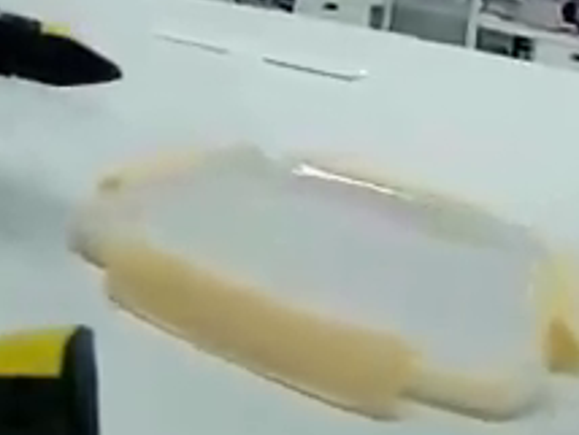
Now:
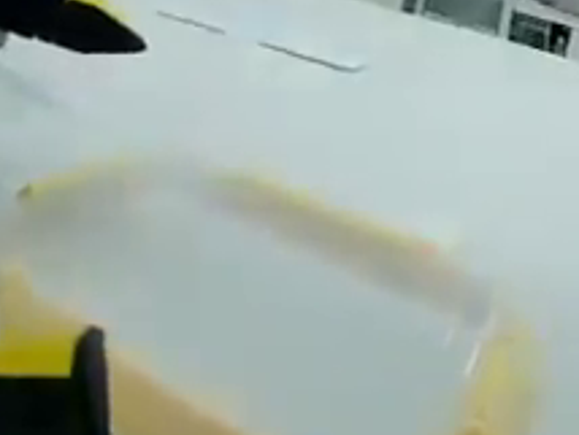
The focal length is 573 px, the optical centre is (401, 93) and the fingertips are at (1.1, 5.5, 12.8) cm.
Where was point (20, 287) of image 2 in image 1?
[142, 254]
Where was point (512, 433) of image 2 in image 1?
out of view
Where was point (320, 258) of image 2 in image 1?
[386, 217]
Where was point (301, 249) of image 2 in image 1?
[368, 212]
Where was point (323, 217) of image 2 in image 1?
[382, 183]
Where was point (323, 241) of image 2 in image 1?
[385, 204]
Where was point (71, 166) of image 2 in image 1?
[145, 158]
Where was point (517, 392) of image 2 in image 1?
out of view
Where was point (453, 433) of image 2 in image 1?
[538, 332]
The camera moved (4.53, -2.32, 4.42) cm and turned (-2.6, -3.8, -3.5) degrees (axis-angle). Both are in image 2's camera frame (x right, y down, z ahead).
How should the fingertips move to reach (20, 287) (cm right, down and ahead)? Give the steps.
In image 1: (142, 254)
Lens distortion: too large to triangulate
Depth by eye ≈ 16.1 cm
Right of the camera ≈ -13.5 cm
Down from the camera ≈ 6.9 cm
From the fingertips = (right, down, depth) − fingertips = (-13.5, 6.9, 16.1) − (1.1, 5.5, 12.8) = (-14.6, 1.4, 3.3) cm
Is that point where the fingertips would close? no
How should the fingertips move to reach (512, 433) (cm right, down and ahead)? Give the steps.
In image 1: out of view, so can't triangulate
Depth by eye ≈ 16.2 cm
Right of the camera ≈ 3.7 cm
Down from the camera ≈ 11.2 cm
From the fingertips = (right, down, depth) − fingertips = (3.7, 11.2, 16.2) − (1.1, 5.5, 12.8) = (2.6, 5.7, 3.4) cm
Is that point where the fingertips would close? no
